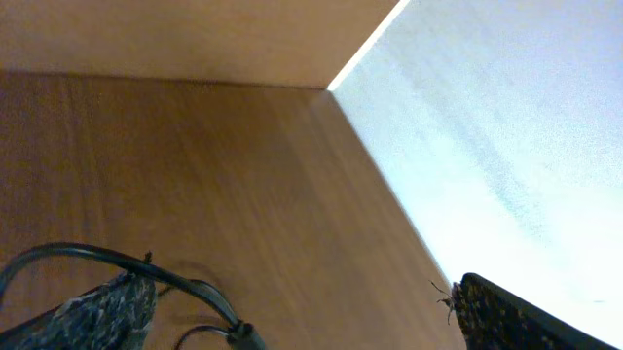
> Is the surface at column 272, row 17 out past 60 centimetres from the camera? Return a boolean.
False
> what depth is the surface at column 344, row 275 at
32.9 centimetres
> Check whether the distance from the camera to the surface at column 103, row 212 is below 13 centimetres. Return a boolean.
False
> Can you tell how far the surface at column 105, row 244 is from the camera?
21.6 centimetres
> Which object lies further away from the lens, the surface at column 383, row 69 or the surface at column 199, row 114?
The surface at column 383, row 69
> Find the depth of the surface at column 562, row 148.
33.5 centimetres
